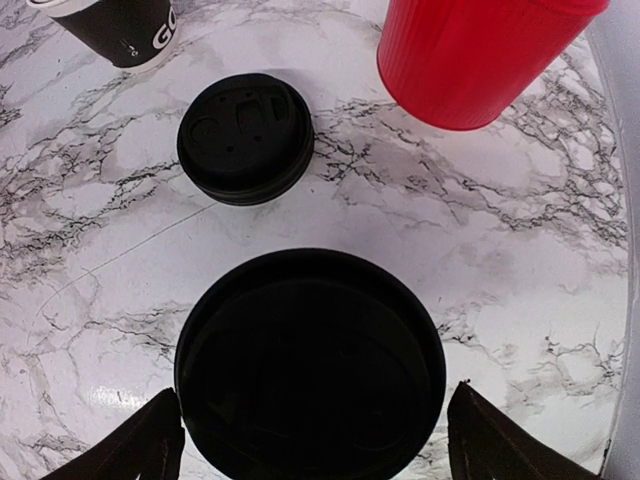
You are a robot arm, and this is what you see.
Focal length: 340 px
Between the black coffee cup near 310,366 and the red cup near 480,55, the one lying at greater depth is the red cup.
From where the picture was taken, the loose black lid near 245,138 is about 8 inches away.
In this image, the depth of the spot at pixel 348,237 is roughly 8 inches.
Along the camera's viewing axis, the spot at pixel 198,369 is 4 inches out.
